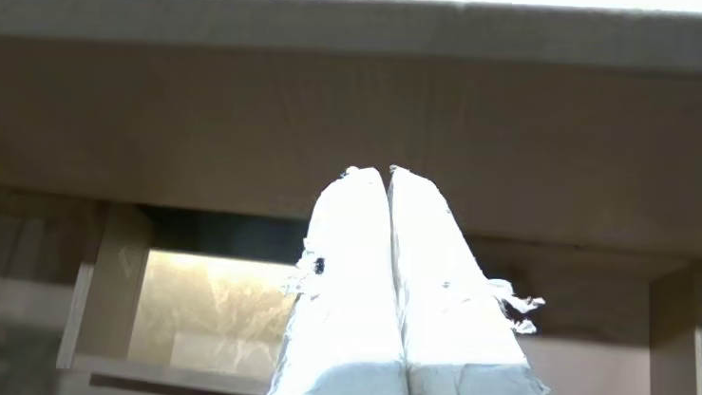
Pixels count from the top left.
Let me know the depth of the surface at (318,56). 27.4 centimetres
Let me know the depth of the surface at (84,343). 64.6 centimetres
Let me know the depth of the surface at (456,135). 34.5 centimetres
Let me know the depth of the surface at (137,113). 36.9 centimetres
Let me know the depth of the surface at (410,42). 25.9 centimetres
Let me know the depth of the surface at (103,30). 27.8 centimetres
